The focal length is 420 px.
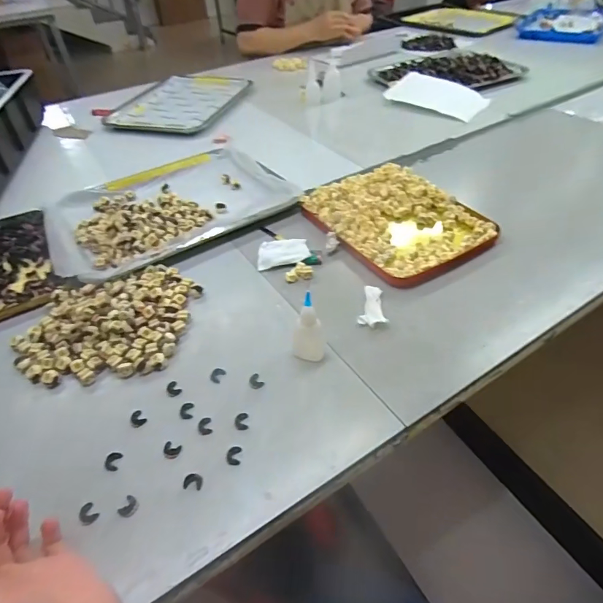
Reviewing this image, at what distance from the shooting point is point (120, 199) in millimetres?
714

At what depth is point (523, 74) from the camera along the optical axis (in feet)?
3.560

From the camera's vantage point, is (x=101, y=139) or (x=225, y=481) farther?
(x=101, y=139)

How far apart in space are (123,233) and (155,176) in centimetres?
21.0

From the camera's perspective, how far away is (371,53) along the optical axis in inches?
50.59

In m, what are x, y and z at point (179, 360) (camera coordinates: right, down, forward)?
(-0.135, 0.065, 0.464)

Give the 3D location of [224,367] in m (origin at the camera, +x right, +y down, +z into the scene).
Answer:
(-0.083, 0.071, 0.452)

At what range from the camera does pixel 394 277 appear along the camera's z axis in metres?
0.528

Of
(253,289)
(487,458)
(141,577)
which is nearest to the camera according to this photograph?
(141,577)

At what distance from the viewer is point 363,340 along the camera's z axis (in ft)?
1.559

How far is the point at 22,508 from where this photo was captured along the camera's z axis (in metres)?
0.317

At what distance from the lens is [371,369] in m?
0.446

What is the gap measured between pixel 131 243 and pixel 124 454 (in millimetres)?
317

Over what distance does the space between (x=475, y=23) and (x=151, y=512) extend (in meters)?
1.764

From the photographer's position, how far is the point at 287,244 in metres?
0.600

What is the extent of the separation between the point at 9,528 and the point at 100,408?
0.422 ft

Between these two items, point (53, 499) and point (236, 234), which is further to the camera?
point (236, 234)

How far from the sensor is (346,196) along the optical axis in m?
0.660

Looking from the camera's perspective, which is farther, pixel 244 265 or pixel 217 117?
pixel 217 117

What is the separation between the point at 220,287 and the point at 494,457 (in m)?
0.928

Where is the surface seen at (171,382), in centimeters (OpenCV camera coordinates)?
(-13.8, 8.5, 44.4)

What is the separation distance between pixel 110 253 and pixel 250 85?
0.774m

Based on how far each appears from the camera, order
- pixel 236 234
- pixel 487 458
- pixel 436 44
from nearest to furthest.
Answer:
pixel 236 234 → pixel 487 458 → pixel 436 44
